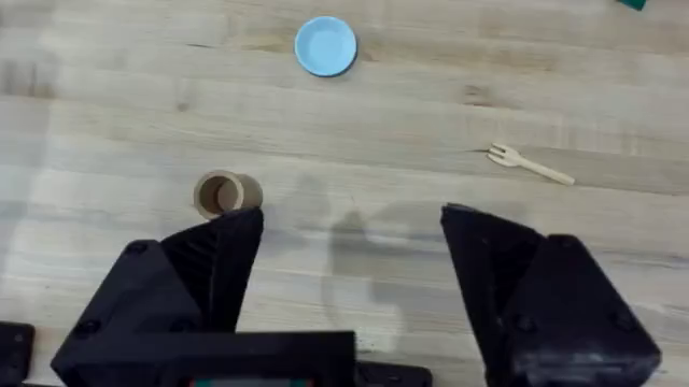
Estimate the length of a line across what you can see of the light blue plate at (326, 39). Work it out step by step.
Real size ≈ 7.9 cm
Opposite edges: (295, 46), (356, 46)
Apparent size = 356 - 295 = 61 px
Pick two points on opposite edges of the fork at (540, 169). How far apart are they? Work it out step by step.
Real size ≈ 11.3 cm
Opposite edges: (488, 149), (572, 182)
Apparent size = sqrt((572 - 488)^2 + (182 - 149)^2) = 90 px
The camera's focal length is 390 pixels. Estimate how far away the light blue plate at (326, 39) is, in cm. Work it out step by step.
Depth = focal length * real size / apparent size = 390 * 7.9 / 61 = 50.5 cm
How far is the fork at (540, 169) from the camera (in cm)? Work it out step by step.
Depth = focal length * real size / apparent size = 390 * 11.3 / 90 = 49.0 cm
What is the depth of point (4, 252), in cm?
49.9
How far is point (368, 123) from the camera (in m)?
0.51
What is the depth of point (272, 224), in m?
0.50
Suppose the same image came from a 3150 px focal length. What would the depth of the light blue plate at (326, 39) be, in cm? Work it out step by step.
Depth = focal length * real size / apparent size = 3150 * 7.9 / 61 = 408.0 cm
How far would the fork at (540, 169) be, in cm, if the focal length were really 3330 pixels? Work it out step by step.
Depth = focal length * real size / apparent size = 3330 * 11.3 / 90 = 418.1 cm
